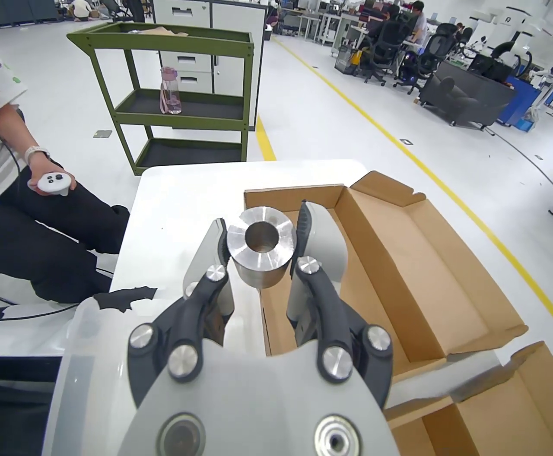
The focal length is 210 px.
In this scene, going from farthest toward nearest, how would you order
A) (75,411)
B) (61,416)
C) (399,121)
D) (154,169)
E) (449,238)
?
(399,121)
(154,169)
(449,238)
(75,411)
(61,416)

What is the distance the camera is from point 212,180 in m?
0.496

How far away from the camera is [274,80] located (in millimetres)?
2691

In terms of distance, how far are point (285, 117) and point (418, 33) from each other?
8.985 feet

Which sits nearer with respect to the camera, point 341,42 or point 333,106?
point 333,106

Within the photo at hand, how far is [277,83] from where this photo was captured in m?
2.623

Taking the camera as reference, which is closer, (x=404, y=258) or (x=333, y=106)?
(x=404, y=258)

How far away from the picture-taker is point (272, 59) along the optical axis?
10.956 feet

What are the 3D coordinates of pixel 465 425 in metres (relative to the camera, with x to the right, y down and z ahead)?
(0.210, 0.220, 0.185)

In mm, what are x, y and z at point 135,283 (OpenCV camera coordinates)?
(-216, 103, 329)

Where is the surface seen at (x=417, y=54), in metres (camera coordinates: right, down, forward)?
(2.291, -2.551, 2.925)

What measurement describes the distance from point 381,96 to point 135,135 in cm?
313.4

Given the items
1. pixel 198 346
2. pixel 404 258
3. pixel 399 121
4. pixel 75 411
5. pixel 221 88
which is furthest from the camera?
pixel 399 121

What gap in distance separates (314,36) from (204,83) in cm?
449.0

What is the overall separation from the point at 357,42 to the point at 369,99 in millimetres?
1163

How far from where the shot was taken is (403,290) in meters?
0.290

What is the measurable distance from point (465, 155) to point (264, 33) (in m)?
2.266

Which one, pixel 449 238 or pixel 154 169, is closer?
pixel 449 238

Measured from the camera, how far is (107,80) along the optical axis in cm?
216.0

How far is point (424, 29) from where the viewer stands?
2.671 metres

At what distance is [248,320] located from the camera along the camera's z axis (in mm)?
301

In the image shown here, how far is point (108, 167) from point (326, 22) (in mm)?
5293

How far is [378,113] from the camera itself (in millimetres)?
2384
